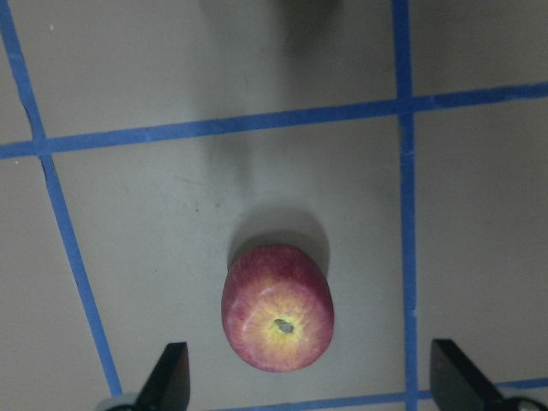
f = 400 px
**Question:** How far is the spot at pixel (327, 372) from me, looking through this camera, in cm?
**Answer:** About 32.0 centimetres from the camera.

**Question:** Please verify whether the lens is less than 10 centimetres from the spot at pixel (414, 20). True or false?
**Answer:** false

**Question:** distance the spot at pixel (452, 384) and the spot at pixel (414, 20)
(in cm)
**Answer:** Straight line: 20.3 centimetres.

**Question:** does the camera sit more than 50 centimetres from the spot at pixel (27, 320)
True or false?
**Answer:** false

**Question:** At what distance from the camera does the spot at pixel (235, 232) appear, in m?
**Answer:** 0.278 metres from the camera.

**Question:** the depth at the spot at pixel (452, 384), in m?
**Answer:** 0.127 metres from the camera.

